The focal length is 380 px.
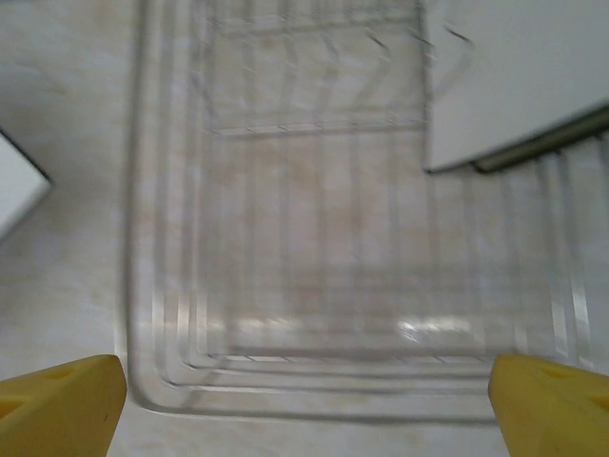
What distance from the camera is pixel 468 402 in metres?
0.30

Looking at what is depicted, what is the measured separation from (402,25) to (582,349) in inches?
12.69

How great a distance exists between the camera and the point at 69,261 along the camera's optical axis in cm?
36.2

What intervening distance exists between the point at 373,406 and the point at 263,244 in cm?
16.6

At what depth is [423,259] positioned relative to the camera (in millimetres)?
320

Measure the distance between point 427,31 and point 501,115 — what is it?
0.13m

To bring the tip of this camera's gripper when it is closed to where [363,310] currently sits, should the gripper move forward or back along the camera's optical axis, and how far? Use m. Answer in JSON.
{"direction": "forward", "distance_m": 0.227}

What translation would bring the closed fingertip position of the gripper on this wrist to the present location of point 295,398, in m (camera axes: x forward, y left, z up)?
(0.224, 0.008, -0.106)

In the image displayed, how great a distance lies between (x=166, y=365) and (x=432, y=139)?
30.0 centimetres

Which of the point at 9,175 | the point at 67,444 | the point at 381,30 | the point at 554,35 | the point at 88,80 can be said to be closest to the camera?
the point at 67,444

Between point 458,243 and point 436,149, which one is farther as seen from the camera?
point 458,243

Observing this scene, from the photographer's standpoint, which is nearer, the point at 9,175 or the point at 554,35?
the point at 554,35

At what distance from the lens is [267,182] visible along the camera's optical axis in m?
0.35

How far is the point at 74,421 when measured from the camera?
75 millimetres

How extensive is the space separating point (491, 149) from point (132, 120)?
1.076 ft

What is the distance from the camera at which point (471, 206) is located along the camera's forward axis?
321mm

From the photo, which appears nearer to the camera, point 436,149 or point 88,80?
point 436,149

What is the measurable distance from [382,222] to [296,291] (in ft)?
0.32

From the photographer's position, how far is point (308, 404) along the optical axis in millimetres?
316

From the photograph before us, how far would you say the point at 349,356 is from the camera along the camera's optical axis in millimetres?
317

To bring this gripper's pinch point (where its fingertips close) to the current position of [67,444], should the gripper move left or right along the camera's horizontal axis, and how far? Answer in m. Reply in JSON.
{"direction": "left", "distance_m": 0.047}

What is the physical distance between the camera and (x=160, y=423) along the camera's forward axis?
32.9 centimetres

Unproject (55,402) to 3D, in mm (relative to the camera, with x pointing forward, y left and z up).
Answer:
(69, 47, -32)

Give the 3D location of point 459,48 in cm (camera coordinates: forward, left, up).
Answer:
(28.8, -12.0, 14.3)

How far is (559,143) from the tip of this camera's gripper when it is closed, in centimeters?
22.4

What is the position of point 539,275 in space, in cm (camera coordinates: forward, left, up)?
(30.7, -19.4, -3.6)

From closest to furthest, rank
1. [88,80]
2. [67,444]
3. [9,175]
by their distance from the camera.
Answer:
[67,444] < [9,175] < [88,80]
